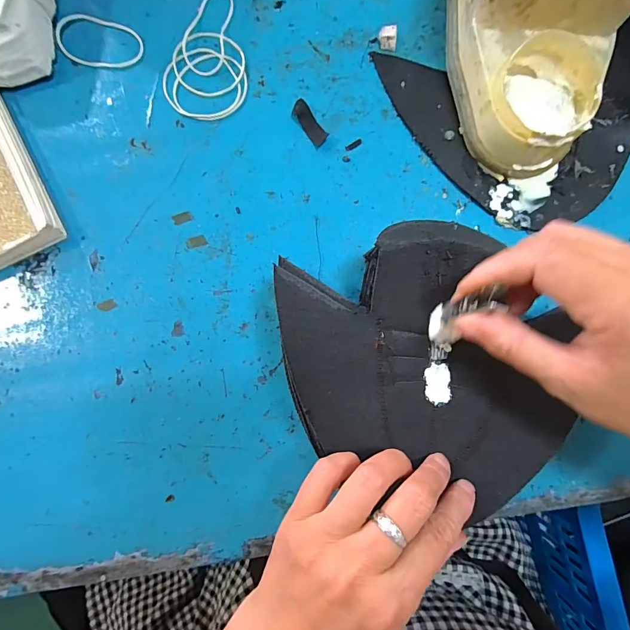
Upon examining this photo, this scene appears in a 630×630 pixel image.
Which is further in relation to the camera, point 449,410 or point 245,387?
point 245,387

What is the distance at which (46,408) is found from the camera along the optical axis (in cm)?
26.3

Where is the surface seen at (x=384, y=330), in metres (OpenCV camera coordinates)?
(0.041, 0.010, 0.216)

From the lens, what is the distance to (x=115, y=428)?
10.23 inches

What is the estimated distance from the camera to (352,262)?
277 mm

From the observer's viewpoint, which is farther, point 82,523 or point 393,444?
point 82,523

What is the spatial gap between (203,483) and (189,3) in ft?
1.185

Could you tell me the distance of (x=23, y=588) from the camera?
0.800 ft

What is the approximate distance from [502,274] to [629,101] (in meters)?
0.254

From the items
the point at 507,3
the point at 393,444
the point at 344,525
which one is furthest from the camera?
the point at 507,3

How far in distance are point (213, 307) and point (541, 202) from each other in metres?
0.257

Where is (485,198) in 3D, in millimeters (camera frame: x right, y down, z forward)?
(129, -86, 279)

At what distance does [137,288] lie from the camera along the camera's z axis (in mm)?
275

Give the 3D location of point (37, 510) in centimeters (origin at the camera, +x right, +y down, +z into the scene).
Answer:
(-18.8, 13.4, 25.0)

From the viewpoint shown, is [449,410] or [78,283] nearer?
[449,410]

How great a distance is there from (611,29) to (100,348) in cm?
41.4

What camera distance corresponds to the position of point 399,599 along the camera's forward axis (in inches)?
5.95

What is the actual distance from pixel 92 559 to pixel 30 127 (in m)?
0.313

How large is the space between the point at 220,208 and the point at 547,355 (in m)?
0.233

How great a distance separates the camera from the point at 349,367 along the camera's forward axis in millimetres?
213

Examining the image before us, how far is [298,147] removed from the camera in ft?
0.949

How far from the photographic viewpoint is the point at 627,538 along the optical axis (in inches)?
22.37

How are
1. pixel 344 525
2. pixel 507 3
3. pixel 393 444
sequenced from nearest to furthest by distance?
pixel 344 525 < pixel 393 444 < pixel 507 3
